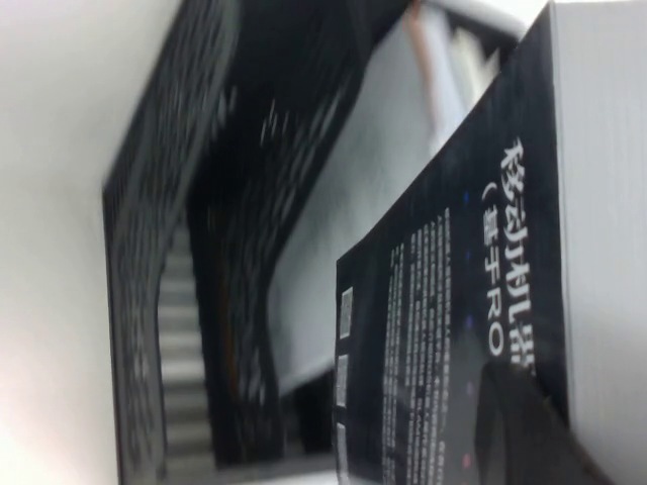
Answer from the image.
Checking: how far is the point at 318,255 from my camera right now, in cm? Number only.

45.8

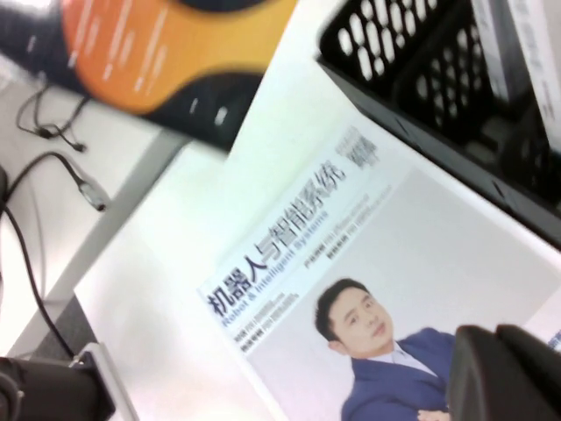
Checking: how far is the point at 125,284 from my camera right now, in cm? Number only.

55.0

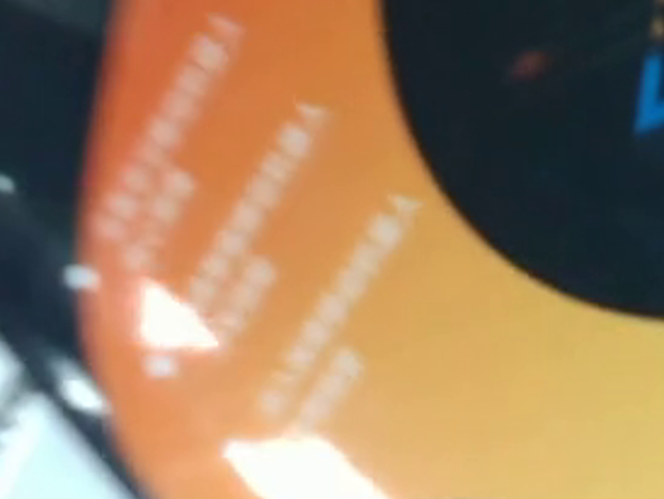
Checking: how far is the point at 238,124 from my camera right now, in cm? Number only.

17.7

